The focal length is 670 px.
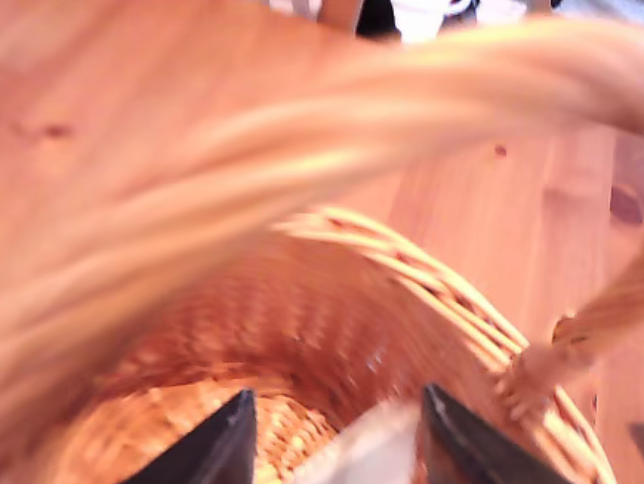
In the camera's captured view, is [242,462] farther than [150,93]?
No

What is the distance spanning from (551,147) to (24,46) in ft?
1.235

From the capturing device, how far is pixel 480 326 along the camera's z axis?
0.232 meters

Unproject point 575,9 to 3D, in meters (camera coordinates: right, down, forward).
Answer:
(0.781, -0.716, 2.109)

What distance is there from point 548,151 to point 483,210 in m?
0.088

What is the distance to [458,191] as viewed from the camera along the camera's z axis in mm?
449

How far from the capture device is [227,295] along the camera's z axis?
0.288 metres

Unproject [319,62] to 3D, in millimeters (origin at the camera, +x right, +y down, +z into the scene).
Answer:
(-2, -134, 508)

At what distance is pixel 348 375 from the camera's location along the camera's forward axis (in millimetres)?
299

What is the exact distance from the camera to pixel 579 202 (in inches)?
18.23

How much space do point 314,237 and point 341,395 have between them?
9.2 centimetres

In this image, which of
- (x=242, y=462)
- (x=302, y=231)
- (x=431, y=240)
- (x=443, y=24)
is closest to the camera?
(x=242, y=462)

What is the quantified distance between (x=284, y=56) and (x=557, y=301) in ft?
0.861

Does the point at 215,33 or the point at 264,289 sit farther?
the point at 215,33

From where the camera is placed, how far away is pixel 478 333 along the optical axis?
0.230 meters

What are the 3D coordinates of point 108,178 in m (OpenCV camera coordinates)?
(-0.128, -0.038, 0.402)

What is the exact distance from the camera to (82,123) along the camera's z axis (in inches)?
16.77

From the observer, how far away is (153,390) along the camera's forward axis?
30.5 cm

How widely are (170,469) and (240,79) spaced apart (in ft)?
1.356

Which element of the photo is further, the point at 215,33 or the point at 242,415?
the point at 215,33

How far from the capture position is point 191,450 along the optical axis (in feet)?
0.335

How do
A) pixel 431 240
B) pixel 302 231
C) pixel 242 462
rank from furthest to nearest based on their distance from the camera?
pixel 431 240 > pixel 302 231 > pixel 242 462

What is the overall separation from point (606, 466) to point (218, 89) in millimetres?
354
